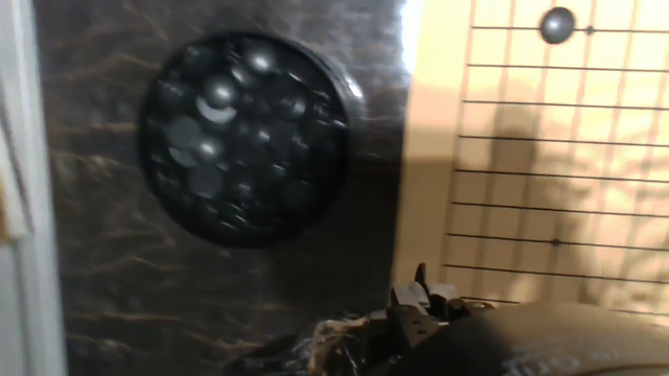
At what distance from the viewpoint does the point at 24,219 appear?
35.2 cm

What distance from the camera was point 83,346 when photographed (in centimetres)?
37.8

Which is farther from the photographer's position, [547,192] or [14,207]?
[14,207]

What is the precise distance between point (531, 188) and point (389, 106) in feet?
0.35

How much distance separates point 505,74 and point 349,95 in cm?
9.9

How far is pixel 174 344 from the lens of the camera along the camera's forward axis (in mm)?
368

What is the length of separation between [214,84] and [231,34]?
1.15 inches

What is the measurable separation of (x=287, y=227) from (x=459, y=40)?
0.521 feet

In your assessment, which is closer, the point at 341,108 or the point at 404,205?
the point at 341,108

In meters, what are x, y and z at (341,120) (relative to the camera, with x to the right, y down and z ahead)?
(0.000, -0.041, 0.271)

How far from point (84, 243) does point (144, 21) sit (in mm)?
170

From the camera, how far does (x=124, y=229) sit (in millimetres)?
352

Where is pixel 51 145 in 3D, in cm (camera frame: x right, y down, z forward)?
(-21.0, -3.3, 34.4)

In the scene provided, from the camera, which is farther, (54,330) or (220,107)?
(54,330)

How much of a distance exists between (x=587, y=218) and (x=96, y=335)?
0.37 m

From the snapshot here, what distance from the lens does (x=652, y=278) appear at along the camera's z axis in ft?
1.04

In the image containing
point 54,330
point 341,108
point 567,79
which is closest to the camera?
point 341,108

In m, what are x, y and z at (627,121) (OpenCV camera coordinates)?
(0.179, -0.044, 0.297)

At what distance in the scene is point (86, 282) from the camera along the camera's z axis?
365mm

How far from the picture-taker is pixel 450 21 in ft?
0.97

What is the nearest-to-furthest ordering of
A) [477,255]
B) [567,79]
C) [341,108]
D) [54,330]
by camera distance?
[341,108]
[567,79]
[477,255]
[54,330]

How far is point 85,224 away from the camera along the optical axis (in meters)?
0.35

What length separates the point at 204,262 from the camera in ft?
1.15
